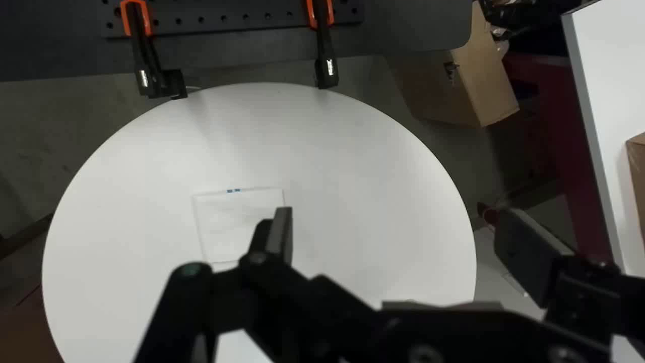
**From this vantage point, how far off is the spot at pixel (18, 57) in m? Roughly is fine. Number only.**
0.4

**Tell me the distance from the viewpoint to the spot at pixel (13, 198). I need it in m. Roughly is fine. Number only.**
1.4

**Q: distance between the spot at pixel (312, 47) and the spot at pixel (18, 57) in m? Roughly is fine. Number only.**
0.3

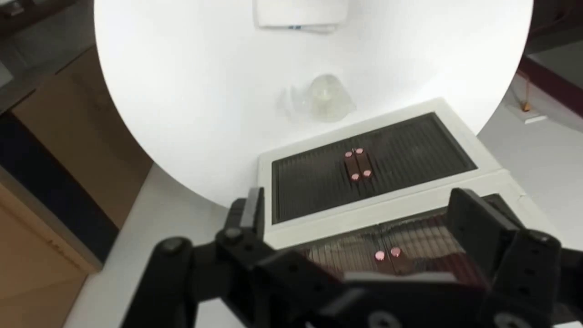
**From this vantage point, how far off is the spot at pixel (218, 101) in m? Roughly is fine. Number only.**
0.7

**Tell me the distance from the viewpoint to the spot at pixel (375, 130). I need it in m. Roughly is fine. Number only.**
0.7

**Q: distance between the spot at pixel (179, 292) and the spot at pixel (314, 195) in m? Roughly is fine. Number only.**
0.6

